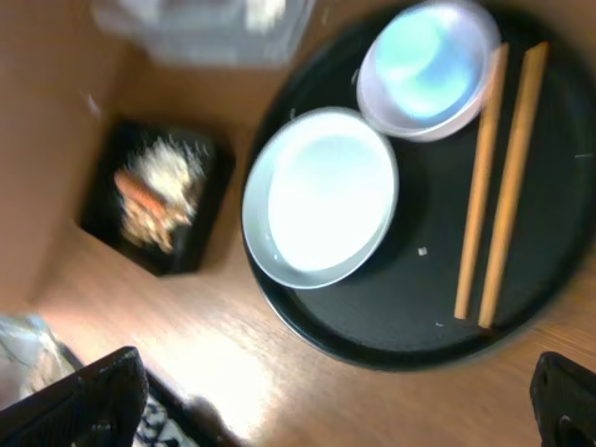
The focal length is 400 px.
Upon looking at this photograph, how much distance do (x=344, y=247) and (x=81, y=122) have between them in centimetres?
59.7

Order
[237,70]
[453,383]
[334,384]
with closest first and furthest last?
[453,383], [334,384], [237,70]

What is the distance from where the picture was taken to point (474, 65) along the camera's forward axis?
32.8cm

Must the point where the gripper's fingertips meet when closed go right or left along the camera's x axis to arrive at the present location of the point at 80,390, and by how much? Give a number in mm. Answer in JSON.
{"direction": "left", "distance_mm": 47}

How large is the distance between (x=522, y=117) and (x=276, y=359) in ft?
1.103

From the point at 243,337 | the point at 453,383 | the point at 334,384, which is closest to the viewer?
the point at 453,383

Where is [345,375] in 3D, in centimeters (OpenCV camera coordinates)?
(4.6, 14.6, 38.3)

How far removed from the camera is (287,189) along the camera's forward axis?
1.530 feet

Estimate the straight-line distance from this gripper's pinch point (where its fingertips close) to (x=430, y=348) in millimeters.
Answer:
273

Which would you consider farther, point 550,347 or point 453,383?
point 453,383

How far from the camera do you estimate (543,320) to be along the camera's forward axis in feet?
0.961

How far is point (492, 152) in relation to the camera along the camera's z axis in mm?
337

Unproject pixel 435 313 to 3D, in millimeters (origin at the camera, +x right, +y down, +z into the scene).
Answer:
(119, 78, 340)

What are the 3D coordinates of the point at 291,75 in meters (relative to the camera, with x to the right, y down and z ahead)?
(-0.007, -0.178, 0.484)

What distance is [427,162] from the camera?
372 mm

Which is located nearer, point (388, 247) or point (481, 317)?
point (481, 317)

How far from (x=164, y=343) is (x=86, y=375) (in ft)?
1.648

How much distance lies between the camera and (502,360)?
30.5cm

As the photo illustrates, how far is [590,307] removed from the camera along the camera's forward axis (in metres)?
0.277

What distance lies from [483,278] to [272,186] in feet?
0.847

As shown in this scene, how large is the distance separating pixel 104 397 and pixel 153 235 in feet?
1.750

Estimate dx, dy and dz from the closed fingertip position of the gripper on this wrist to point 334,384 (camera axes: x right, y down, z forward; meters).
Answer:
(0.028, 0.121, 0.293)

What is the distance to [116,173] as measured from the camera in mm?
670

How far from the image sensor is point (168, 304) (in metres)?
0.556

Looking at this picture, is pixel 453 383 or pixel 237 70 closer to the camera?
pixel 453 383

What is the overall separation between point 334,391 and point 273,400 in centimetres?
7.7

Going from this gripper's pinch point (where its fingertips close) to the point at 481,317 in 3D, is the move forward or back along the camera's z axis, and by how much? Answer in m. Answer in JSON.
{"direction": "forward", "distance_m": 0.220}
